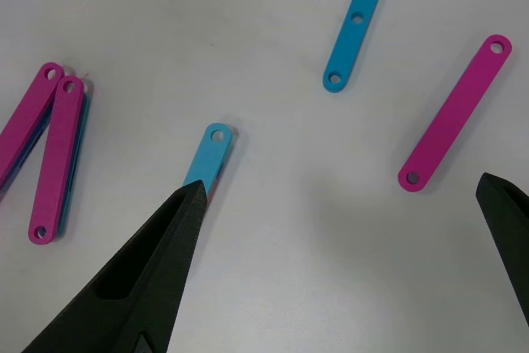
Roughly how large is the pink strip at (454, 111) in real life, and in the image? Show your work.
Real size ≈ 13.0 cm
Opposite edges: (405, 189), (503, 36)
Apparent size = √((503 − 405)² + (189 − 36)²) = 182 px
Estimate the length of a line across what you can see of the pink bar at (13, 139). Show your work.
Real size ≈ 2.2 cm
Opposite edges: (1, 132), (25, 146)
Apparent size = √((25 − 1)² + (146 − 132)²) = 28 px
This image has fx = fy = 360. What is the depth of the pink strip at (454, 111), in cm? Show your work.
Distance = focal length × real size ÷ apparent size = 360 × 13.0 ÷ 182 = 25.7 cm
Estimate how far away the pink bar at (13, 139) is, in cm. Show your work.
Distance = focal length × real size ÷ apparent size = 360 × 2.2 ÷ 28 = 28.3 cm
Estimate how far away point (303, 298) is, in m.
0.252
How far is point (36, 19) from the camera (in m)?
0.299
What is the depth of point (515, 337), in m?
0.237
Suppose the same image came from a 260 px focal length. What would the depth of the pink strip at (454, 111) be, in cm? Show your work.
Distance = focal length × real size ÷ apparent size = 260 × 13.0 ÷ 182 = 18.6 cm
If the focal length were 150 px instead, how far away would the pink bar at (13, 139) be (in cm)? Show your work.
Distance = focal length × real size ÷ apparent size = 150 × 2.2 ÷ 28 = 11.8 cm
